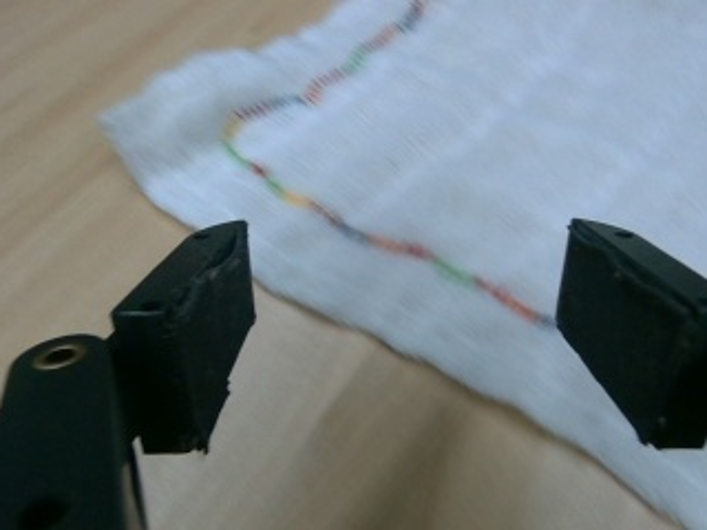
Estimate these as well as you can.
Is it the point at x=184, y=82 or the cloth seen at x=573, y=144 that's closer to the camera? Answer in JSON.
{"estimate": "cloth seen at x=573, y=144"}
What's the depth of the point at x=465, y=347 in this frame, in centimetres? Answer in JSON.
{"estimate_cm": 13.8}
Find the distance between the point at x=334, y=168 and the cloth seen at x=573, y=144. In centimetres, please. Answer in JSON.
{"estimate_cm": 8.5}
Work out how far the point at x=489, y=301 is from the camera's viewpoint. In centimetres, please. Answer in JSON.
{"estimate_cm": 14.3}
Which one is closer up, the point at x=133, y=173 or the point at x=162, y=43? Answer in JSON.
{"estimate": "point at x=133, y=173"}
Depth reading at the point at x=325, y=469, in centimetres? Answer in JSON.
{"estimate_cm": 12.7}
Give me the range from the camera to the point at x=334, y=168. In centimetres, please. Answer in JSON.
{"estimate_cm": 17.1}
